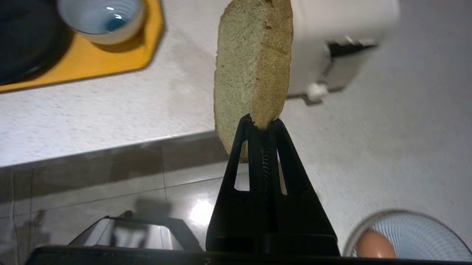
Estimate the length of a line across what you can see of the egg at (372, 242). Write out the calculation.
True span ~ 3.9 cm
Endpoints: (357, 242), (391, 244)
Span in pixels = sqrt((391 - 357)**2 + (244 - 242)**2) = 34 px
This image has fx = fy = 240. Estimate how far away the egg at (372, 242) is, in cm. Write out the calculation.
Distance = focal length * true span / span in pixels = 240 * 3.9 / 34 = 27.5 cm
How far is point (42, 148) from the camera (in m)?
0.35
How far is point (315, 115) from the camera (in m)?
0.38
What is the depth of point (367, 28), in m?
0.23
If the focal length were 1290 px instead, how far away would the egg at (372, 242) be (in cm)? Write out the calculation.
Distance = focal length * true span / span in pixels = 1290 * 3.9 / 34 = 148.0 cm
